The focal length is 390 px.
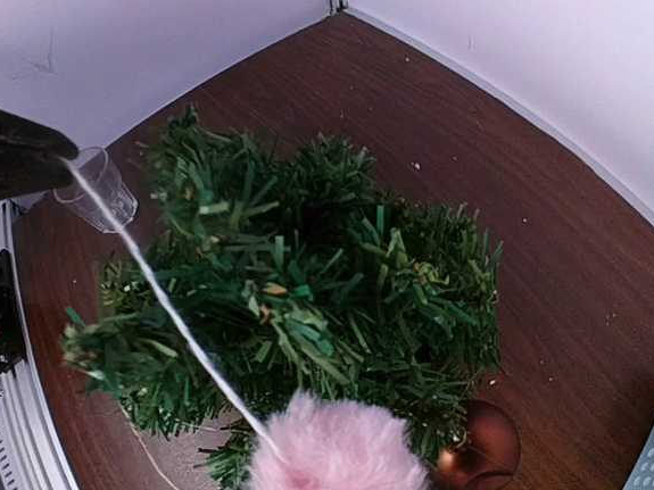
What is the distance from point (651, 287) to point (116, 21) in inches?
31.15

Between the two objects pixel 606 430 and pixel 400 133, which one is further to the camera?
pixel 400 133

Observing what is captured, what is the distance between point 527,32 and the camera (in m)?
0.391

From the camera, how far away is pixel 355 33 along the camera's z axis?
22.90 inches

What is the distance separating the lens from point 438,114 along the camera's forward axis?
46.9 centimetres

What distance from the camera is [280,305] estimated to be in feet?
0.249

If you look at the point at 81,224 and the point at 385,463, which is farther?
the point at 81,224

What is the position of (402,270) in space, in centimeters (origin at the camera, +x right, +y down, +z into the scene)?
(2.1, 0.7, 10.5)

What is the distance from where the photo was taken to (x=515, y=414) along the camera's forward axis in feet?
0.968

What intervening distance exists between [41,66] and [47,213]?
0.744 ft

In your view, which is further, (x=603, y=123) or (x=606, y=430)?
(x=603, y=123)

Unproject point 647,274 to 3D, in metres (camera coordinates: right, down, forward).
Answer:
(0.360, 0.037, 0.328)

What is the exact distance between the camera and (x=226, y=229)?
85mm

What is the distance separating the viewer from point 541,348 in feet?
1.044

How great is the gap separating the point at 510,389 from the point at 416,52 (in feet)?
1.596

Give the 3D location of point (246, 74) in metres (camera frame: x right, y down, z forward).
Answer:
(-0.128, -0.270, 0.562)

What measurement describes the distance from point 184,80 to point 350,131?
1.125 ft

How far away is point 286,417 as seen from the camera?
0.212 feet

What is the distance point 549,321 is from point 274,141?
37.2 centimetres

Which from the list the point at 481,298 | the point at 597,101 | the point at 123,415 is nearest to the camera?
the point at 481,298

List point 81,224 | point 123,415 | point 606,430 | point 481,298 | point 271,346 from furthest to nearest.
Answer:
point 81,224 → point 123,415 → point 606,430 → point 481,298 → point 271,346

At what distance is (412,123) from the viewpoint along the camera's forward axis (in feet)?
1.530

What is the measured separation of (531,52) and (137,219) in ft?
1.815
